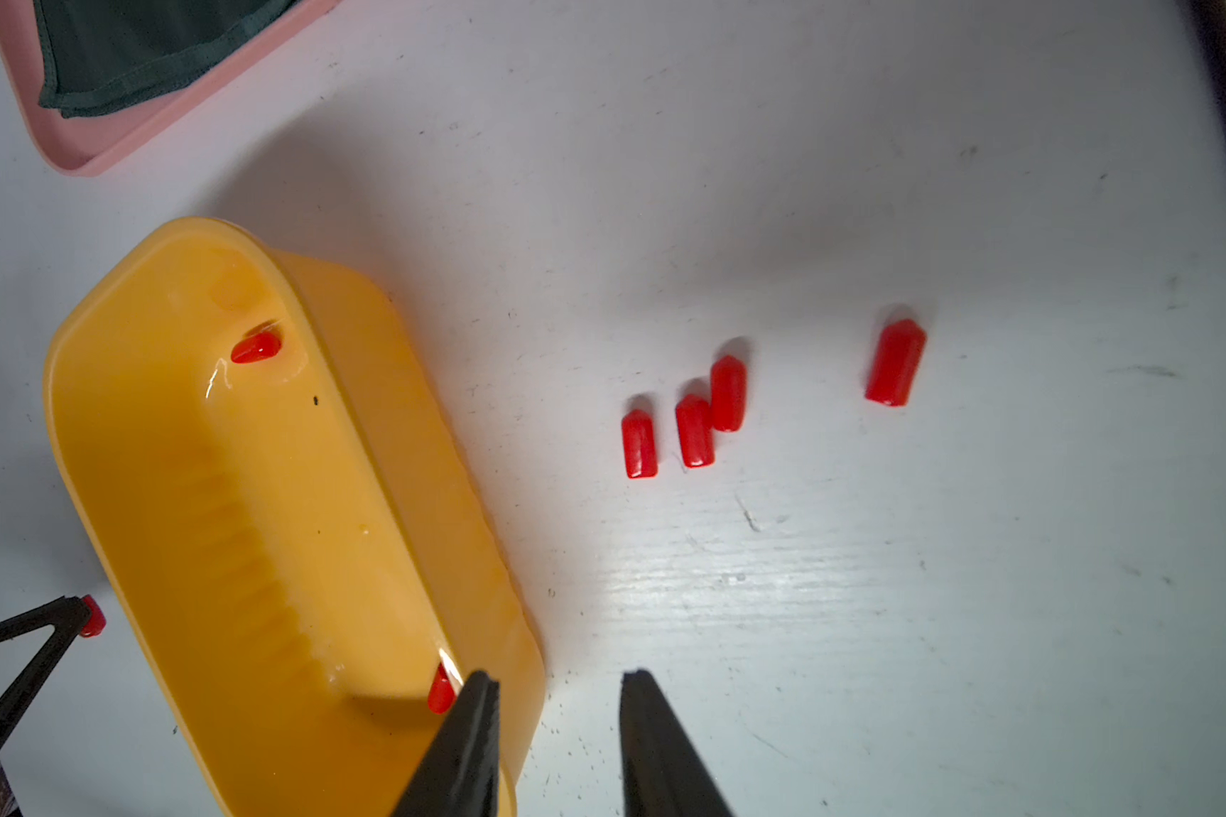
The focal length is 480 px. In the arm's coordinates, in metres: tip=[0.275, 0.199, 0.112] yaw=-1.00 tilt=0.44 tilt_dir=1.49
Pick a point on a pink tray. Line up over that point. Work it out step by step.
Pink tray: at (80, 146)
Where the gripper would land: (644, 509)
Gap right in the picture ~ -0.303 m
Gap up in the picture ~ 0.150 m
Picture right, in the arm's axes = (cos(yaw), sin(yaw)) = (cos(-1.00), sin(-1.00)) = (0.540, -0.841)
Picture up, in the arm's axes = (-sin(yaw), cos(yaw)) = (0.841, 0.540)
Move = gap right * picture right + gap up * picture up = -0.303 * (0.540, -0.841) + 0.150 * (0.841, 0.540) = (-0.037, 0.336) m
Target = tip + move = (0.275, 0.199) + (-0.037, 0.336) = (0.238, 0.535) m
Length of the move = sqrt((-0.037)**2 + 0.336**2) = 0.338 m
Already lined up (within 0.02 m)? 0.338 >= 0.02, so no
